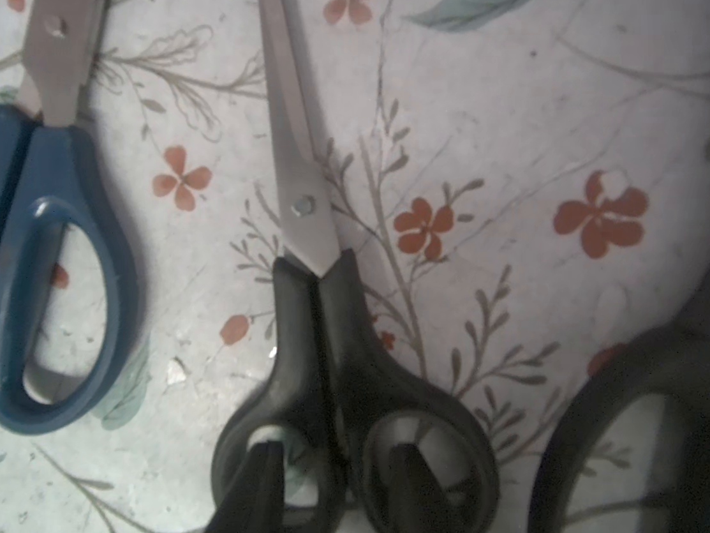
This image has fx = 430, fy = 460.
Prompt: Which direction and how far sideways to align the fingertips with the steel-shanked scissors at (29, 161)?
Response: 2.8 in to the left, approximately.

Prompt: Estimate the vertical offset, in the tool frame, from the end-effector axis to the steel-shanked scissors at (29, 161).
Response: It's 2.2 in up in the gripper's frame.

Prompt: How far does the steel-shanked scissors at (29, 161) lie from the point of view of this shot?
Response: Its depth is about 3.9 in.

